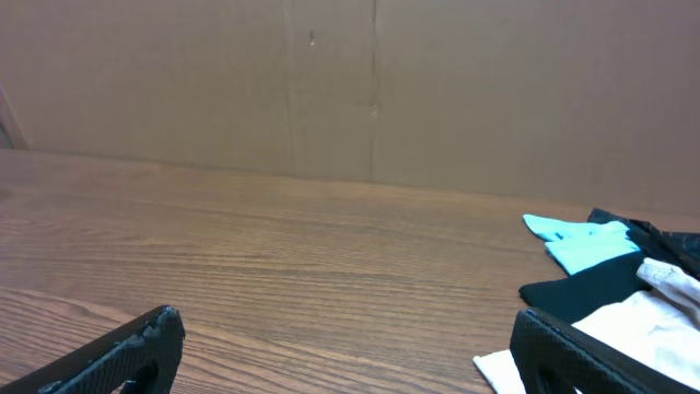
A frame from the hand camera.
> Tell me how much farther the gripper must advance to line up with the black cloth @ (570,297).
0.212m
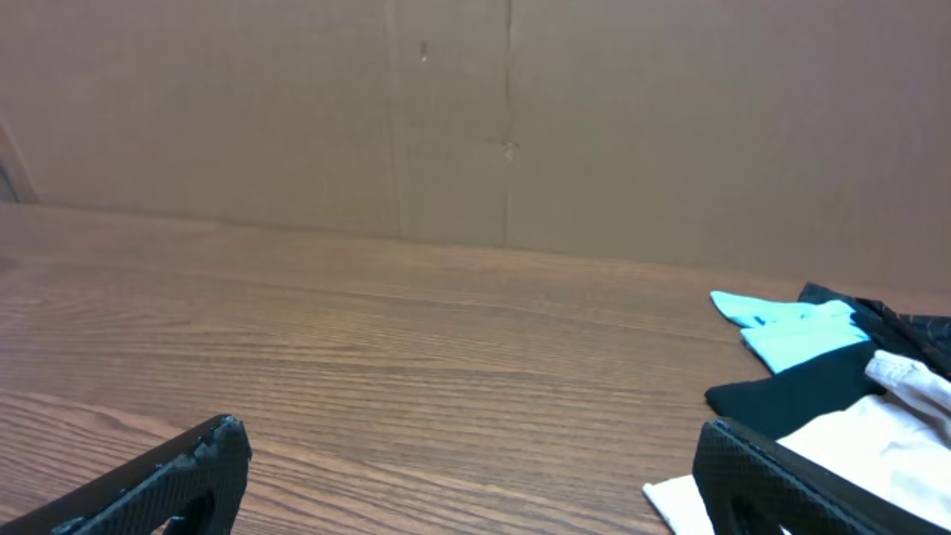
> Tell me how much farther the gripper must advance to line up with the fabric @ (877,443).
0.162m
